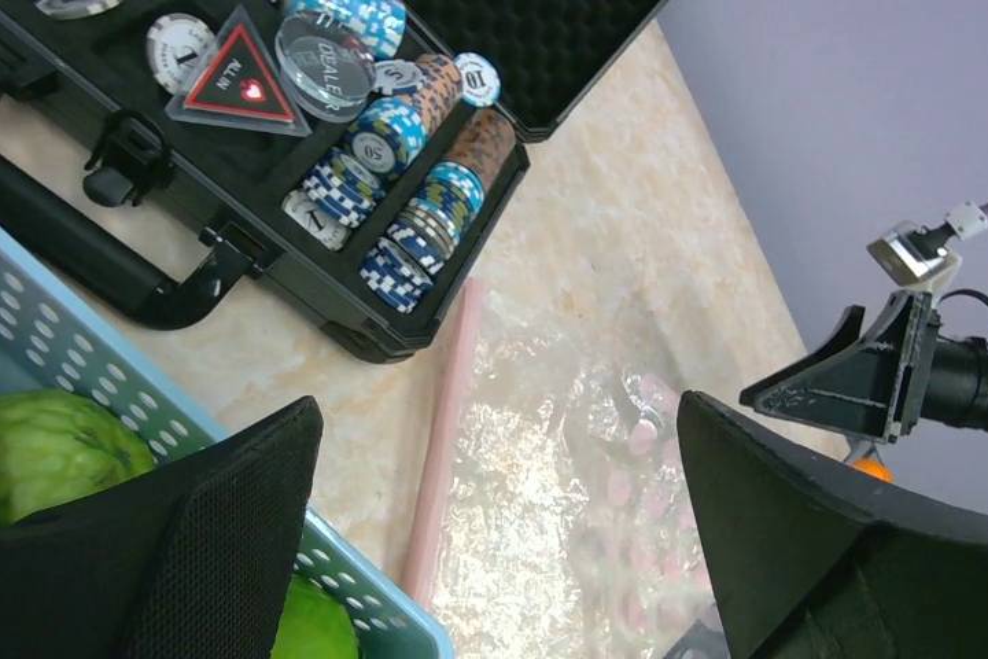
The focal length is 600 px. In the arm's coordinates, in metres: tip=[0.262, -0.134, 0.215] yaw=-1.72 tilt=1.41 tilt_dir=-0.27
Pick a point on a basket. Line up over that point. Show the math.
Basket: pixel (41, 339)
Spot straight below the gripper: (257, 523)
Error right in the image ≈ -0.105 m
Error up in the image ≈ 0.049 m
Image right, in the arm's axes = (cos(yaw), sin(yaw)) = (cos(-1.72), sin(-1.72)) = (-0.149, -0.989)
Image up, in the arm's axes = (-sin(yaw), cos(yaw)) = (0.989, -0.149)
Move = error right * image right + error up * image up = -0.105 * (-0.149, -0.989) + 0.049 * (0.989, -0.149) = (0.064, 0.097) m
Target = tip + move = (0.262, -0.134) + (0.064, 0.097) = (0.326, -0.037) m
Distance to move = sqrt(0.064^2 + 0.097^2) = 0.116 m
Lined up already (within 0.02 m)? 0.116 >= 0.02, so no
